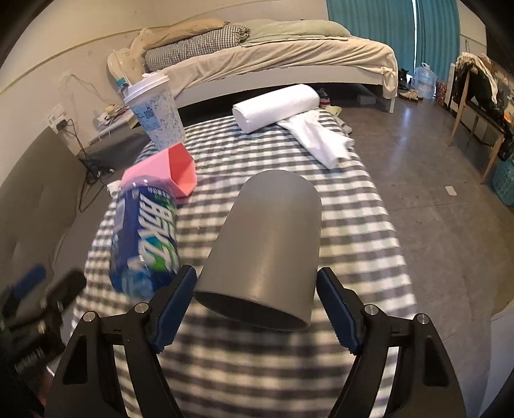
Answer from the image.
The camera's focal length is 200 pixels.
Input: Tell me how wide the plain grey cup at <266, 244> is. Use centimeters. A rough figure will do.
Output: That'd be about 6 centimeters.
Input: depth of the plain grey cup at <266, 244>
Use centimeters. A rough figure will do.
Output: Estimated at 10 centimeters.
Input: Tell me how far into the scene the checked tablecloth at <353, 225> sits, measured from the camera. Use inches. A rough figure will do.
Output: Its depth is about 7 inches.
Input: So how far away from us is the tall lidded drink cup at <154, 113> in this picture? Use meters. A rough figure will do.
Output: Close to 0.26 meters.
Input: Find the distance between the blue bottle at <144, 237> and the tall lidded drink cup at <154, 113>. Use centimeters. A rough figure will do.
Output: ~24 centimeters
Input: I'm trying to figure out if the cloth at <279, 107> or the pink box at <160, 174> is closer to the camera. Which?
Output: That would be the pink box.
